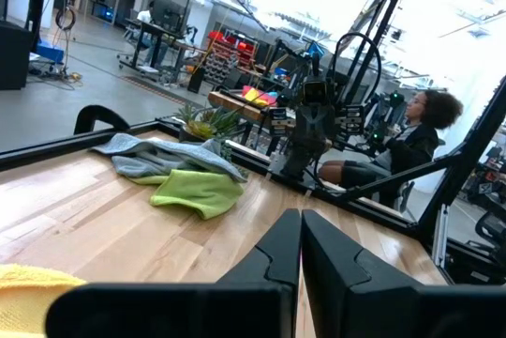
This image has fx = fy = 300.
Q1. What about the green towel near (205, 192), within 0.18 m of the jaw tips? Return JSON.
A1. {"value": false}

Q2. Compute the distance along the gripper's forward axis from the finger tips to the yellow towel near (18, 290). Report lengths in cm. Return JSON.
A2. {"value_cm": 8.5}

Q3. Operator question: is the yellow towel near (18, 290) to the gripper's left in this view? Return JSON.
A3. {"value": true}

